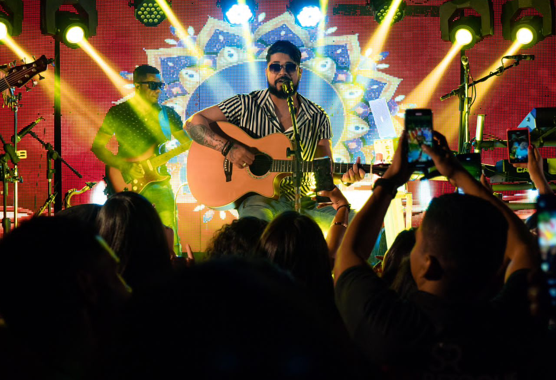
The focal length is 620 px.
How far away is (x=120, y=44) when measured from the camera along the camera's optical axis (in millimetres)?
7950

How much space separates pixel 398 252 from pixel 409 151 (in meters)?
0.73

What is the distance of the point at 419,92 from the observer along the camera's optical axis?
825cm

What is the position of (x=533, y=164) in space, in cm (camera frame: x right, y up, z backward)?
(113, 11, -279)

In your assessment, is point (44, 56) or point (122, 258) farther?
point (44, 56)

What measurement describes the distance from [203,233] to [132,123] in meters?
1.83

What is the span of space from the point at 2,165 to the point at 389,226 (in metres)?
4.35

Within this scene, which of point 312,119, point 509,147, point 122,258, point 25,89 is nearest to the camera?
point 122,258

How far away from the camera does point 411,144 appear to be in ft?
6.59

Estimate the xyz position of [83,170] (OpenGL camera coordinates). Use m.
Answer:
(-2.47, 0.25, -7.86)

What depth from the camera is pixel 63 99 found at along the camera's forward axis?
25.8ft

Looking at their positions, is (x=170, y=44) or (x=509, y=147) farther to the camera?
(x=170, y=44)

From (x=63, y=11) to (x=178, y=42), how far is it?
1.44 m

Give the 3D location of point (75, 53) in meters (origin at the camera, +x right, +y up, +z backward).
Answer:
(-2.59, 1.74, -7.89)

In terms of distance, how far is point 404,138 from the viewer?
200cm

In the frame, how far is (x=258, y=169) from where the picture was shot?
5.42 meters

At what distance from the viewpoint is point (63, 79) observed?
7867 millimetres

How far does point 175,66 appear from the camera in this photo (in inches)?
315

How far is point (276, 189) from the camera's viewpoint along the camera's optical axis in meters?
5.35

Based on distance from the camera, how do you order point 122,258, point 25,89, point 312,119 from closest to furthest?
point 122,258 → point 312,119 → point 25,89

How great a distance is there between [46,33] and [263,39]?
105 inches

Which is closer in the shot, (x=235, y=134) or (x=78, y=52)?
(x=235, y=134)

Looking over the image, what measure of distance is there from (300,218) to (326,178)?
1661 mm
